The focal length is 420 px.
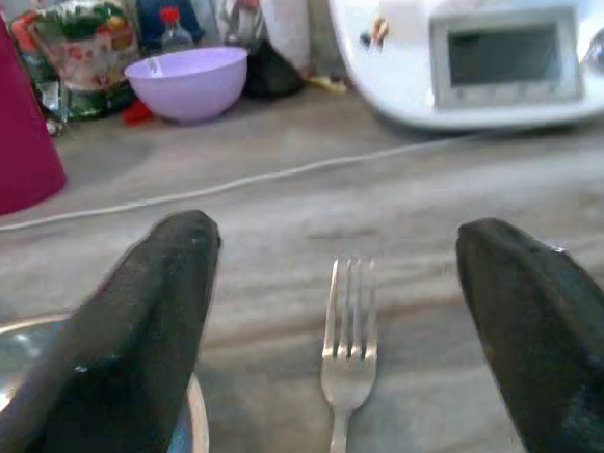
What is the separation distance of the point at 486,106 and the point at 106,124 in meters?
0.431

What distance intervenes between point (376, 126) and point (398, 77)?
65 mm

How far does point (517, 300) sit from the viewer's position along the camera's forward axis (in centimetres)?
7.4

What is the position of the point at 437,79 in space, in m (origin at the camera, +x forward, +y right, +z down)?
(0.341, 0.112, -0.122)

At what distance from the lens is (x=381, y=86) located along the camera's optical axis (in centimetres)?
34.9

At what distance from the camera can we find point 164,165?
15.16 inches

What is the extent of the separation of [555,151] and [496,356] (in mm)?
299

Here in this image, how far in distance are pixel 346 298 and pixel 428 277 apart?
4.5 centimetres

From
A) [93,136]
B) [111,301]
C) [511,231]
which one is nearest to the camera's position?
[111,301]

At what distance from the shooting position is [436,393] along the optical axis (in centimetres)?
16.2

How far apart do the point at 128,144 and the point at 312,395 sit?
14.51 inches

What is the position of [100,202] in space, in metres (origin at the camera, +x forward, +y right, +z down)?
(0.340, -0.162, -0.020)

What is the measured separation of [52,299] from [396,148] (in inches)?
10.79

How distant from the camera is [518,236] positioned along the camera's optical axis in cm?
8.3

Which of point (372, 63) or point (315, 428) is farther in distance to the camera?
point (372, 63)

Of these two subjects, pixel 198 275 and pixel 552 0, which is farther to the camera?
pixel 552 0

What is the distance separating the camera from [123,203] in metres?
0.333

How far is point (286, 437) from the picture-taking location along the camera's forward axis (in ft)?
0.508

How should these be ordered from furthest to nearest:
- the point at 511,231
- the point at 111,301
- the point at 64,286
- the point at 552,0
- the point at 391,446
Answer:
1. the point at 552,0
2. the point at 64,286
3. the point at 391,446
4. the point at 511,231
5. the point at 111,301

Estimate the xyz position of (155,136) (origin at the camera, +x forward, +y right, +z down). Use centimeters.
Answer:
(45.7, -15.9, -9.8)

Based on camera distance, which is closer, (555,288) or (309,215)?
(555,288)

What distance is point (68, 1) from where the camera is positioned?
19.60 inches

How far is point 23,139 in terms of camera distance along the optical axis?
33.5 cm
